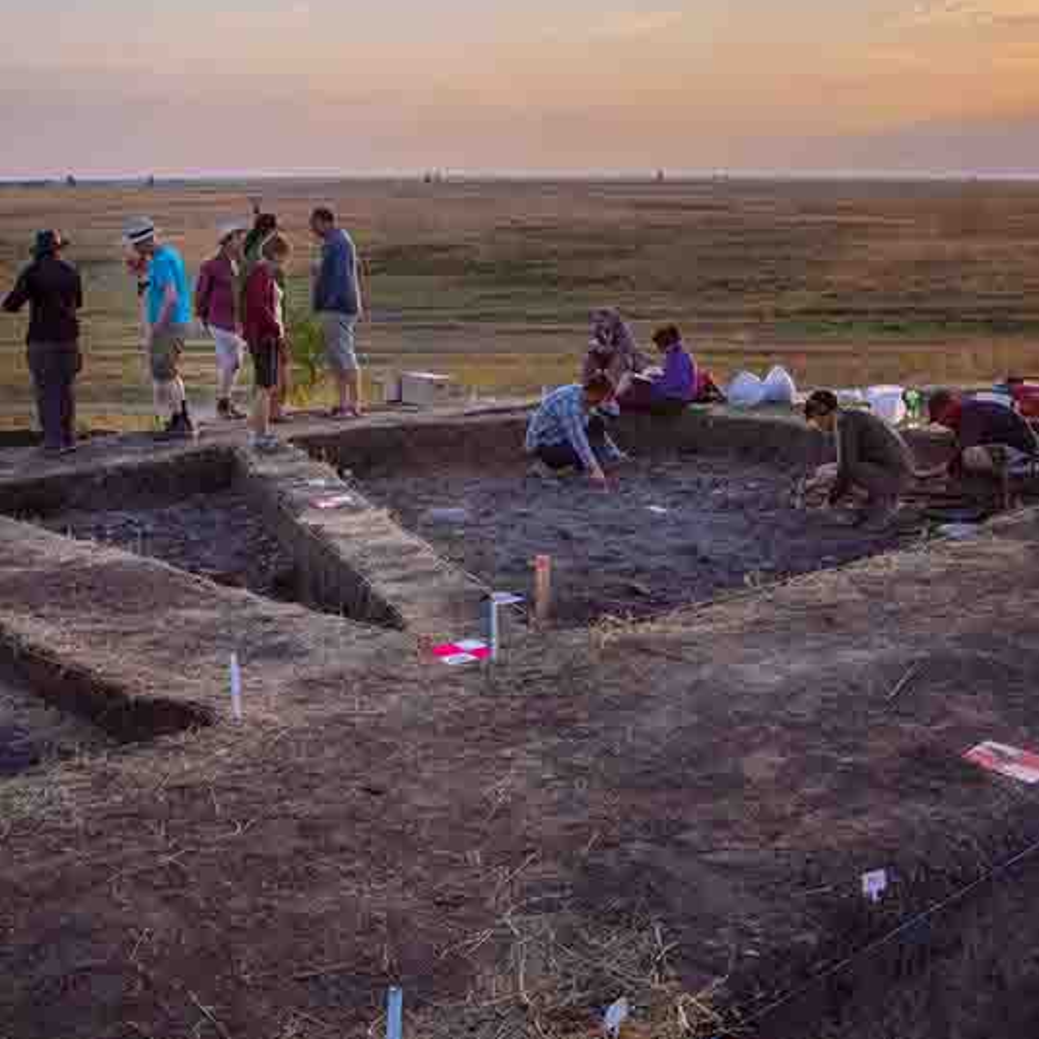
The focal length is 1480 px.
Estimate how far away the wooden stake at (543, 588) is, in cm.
728.5
